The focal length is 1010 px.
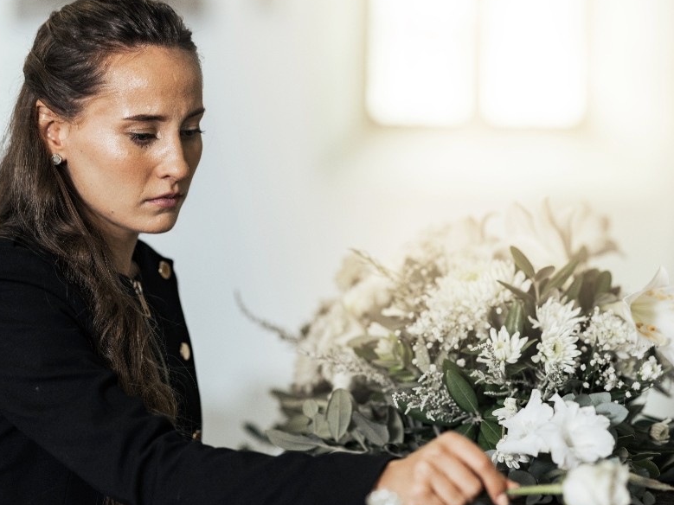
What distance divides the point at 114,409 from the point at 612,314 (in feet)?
1.96

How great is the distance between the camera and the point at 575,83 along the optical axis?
355cm

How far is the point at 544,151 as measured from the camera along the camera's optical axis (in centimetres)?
350

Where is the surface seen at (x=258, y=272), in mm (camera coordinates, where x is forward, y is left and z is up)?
(2998, 231, -60)

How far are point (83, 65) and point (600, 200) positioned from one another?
2.53 m

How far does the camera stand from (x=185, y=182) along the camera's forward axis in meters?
1.36

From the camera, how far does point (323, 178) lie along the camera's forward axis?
3118 mm

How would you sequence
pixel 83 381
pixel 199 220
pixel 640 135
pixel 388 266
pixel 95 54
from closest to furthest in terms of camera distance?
1. pixel 83 381
2. pixel 95 54
3. pixel 388 266
4. pixel 199 220
5. pixel 640 135

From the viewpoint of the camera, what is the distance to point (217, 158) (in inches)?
116

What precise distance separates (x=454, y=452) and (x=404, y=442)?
1.30 feet

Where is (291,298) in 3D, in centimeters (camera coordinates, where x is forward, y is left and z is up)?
(304, 14, -14)

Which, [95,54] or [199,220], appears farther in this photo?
[199,220]

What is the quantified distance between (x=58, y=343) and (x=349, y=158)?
84.0 inches

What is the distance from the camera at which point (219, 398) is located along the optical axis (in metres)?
3.00

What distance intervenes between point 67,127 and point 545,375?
0.71 m

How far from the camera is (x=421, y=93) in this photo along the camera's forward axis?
343 centimetres

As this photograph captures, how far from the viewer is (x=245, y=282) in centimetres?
300

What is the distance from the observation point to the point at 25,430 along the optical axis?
1.15 metres

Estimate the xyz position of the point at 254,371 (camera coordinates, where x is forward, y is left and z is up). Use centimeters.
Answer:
(301, 24, -35)

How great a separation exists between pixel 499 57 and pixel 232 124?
3.46 ft

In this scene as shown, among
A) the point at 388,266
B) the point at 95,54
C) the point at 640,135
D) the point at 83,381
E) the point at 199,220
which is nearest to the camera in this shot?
the point at 83,381

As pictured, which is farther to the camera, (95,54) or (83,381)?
(95,54)

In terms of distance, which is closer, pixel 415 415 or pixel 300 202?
pixel 415 415
